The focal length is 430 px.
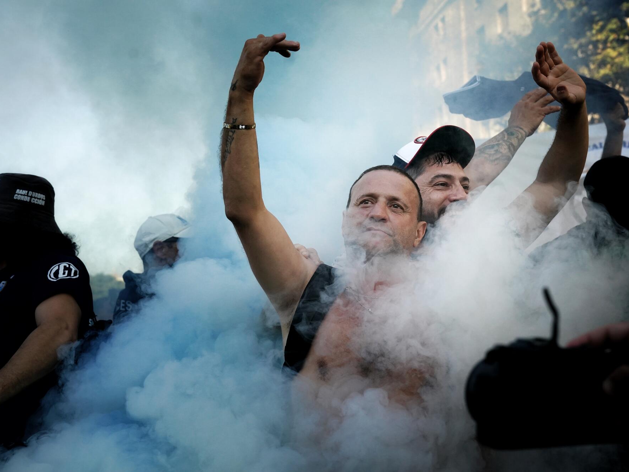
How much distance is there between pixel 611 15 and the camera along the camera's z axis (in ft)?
30.7

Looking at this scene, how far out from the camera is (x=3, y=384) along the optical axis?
6.60ft

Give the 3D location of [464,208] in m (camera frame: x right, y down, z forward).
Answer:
(0.88, -0.16, 2.50)

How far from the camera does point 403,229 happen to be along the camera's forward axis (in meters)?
2.22

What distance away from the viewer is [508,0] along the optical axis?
664 inches

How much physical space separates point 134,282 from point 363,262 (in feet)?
6.78

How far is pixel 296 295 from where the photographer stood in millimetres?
1970

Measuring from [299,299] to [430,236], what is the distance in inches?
34.4

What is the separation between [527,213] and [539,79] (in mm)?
711

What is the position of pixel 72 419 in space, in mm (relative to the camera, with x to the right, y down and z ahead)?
(-1269, 960, 2239)

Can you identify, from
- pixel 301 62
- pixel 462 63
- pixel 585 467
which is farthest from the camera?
pixel 462 63

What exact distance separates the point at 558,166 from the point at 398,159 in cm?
109

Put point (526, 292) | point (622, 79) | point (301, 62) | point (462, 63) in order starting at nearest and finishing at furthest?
point (526, 292) → point (301, 62) → point (622, 79) → point (462, 63)

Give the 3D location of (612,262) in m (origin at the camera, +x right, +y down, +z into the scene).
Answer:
(1.42, 0.13, 2.02)

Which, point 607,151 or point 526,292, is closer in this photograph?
point 526,292

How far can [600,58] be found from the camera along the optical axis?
933cm

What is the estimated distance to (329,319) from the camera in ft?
6.23

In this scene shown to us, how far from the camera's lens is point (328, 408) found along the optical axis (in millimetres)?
1722

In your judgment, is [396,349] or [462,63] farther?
[462,63]

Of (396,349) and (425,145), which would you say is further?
(425,145)

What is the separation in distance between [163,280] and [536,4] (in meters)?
13.5

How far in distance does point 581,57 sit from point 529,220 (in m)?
9.72

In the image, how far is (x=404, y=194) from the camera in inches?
91.9
